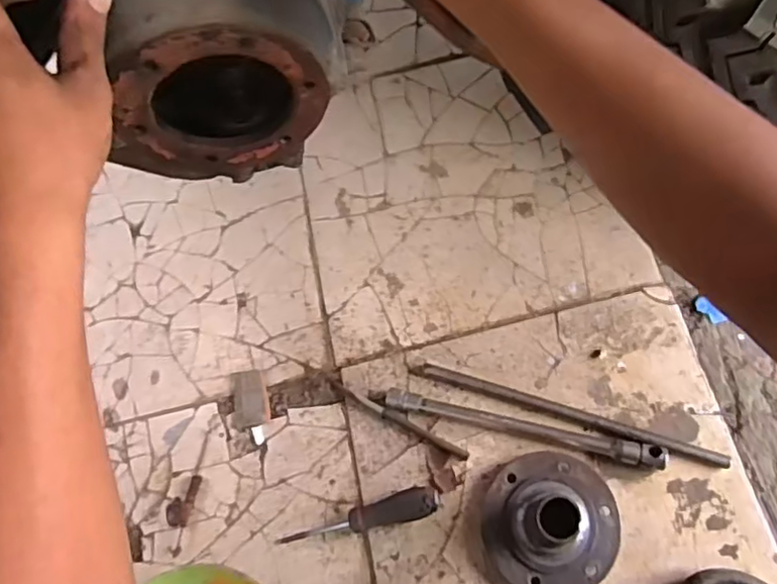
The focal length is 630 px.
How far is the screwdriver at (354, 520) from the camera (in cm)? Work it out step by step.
Opposite edges: (278, 542), (441, 495)
True span across the line of sight ≈ 17.9 cm
Apparent span = √((441 − 278)² + (542 − 495)²) = 170 px
Depth = focal length × true span / apparent span = 630 × 17.9 / 170 = 66.3 cm
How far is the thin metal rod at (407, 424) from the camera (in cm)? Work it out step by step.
Opposite edges: (334, 385), (469, 457)
True span across the line of sight ≈ 17.0 cm
Apparent span = √((469 − 334)² + (457 − 385)²) = 153 px
Depth = focal length × true span / apparent span = 630 × 17.0 / 153 = 70.0 cm
